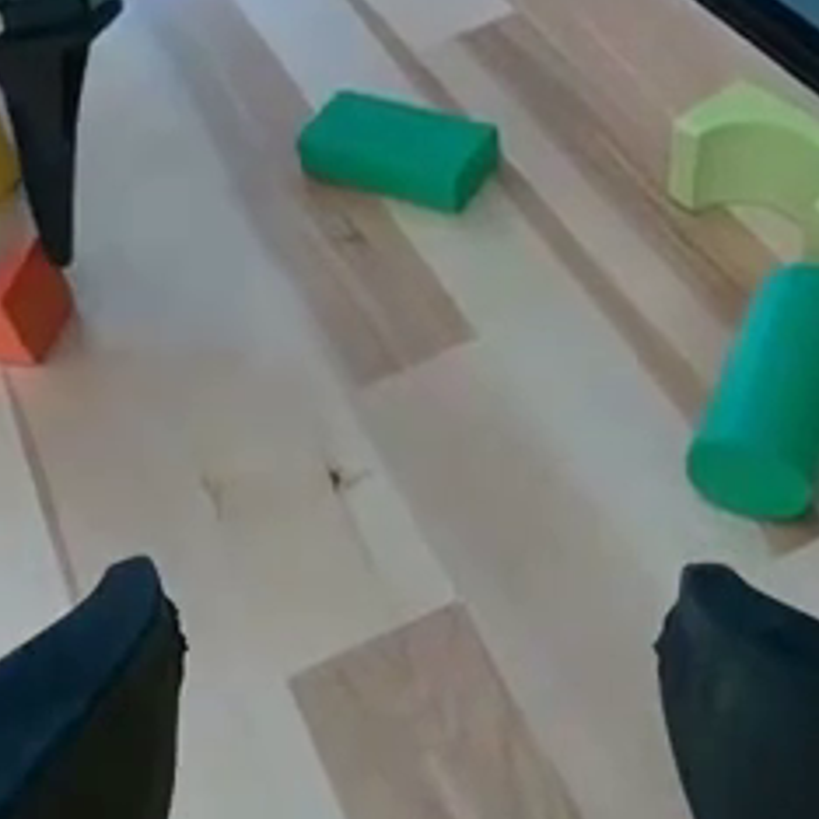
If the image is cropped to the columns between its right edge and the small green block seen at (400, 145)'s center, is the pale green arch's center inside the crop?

yes

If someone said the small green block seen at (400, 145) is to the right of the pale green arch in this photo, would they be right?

no

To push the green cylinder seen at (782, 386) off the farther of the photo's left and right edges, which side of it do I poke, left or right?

right

